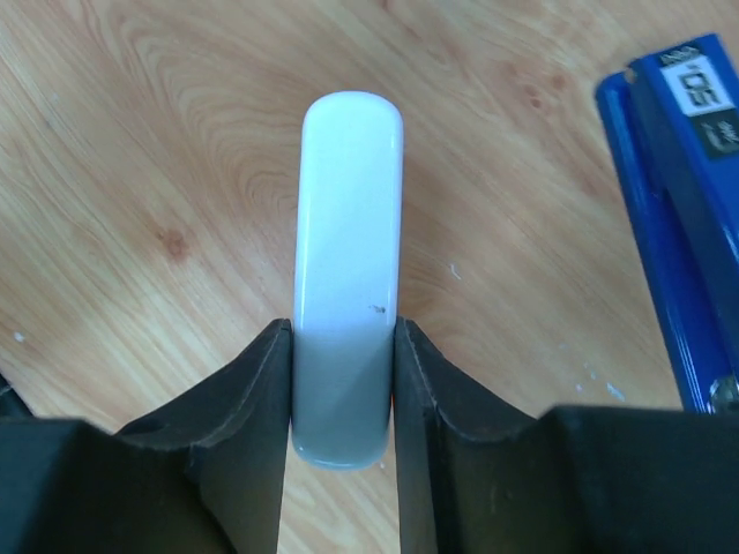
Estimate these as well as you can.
Query: Please determine how far apart the surface at [252, 154] and the surface at [346, 74] are.
Result: approximately 5.3 cm
Query: How far is the surface at [658, 302] to the surface at [598, 75]?
Result: approximately 9.2 cm
Query: camera to the surface at [346, 74] distance pls
Result: approximately 21.0 cm
Query: Camera-to-surface at [128, 177] range?
Result: approximately 22.5 cm
Query: How far away does the surface at [658, 302] sit from the point where this was shot?
Result: approximately 19.7 cm
